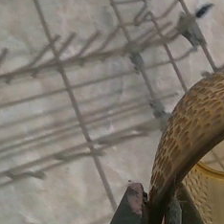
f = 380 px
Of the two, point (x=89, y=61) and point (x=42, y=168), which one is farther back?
point (x=89, y=61)

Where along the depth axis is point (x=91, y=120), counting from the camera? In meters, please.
0.418

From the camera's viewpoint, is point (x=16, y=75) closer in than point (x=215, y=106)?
no

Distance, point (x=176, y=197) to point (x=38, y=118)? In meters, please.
0.327

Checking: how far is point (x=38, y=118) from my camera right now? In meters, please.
0.399

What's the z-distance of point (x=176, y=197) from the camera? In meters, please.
0.085

